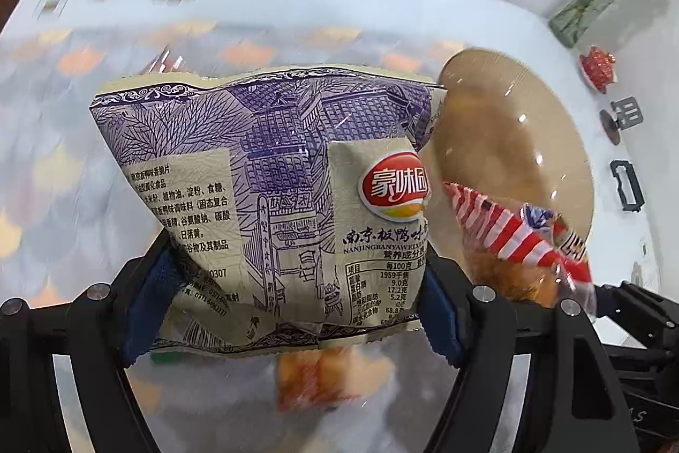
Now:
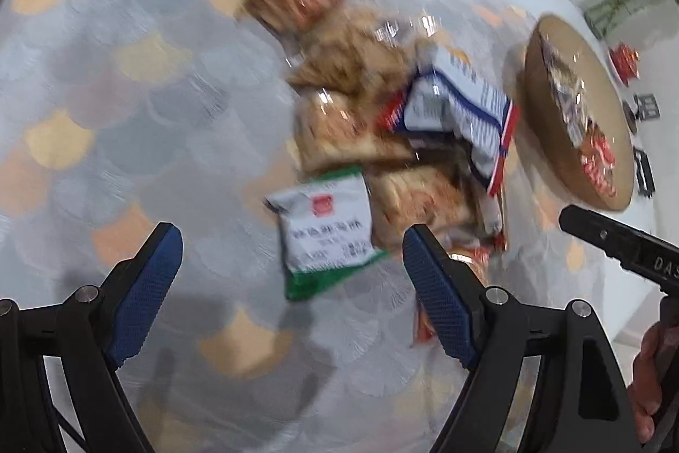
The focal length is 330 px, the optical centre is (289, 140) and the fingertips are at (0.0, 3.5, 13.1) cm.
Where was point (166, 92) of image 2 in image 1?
[65, 197]
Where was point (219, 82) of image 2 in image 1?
[101, 186]
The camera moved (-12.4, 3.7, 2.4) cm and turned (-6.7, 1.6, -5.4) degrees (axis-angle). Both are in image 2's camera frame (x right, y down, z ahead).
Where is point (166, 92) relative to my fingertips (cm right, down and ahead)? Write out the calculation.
In image 1: (65, 197)
Lens distortion: too large to triangulate
Depth by eye ≈ 21.6 cm
Right of the camera ≈ -8.5 cm
Down from the camera ≈ -3.3 cm
Offset = (right, down, depth) - fingertips = (-8.5, -3.3, 21.6) - (0.0, 3.5, 13.1) = (-8.5, -6.8, 8.5) cm
Would closing now pinch that exact spot? no
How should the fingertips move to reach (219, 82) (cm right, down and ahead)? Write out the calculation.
In image 1: (101, 186)
Lens distortion: too large to triangulate
Depth by eye ≈ 22.9 cm
Right of the camera = (x - centre x) · depth / focal length = (219 - 289) · 22.9 / 330 = -4.9 cm
Down from the camera = (y - centre y) · depth / focal length = (82 - 140) · 22.9 / 330 = -4.0 cm
Offset = (right, down, depth) - fingertips = (-4.9, -4.0, 22.9) - (0.0, 3.5, 13.1) = (-4.9, -7.5, 9.8) cm
Would closing now pinch that exact spot? no
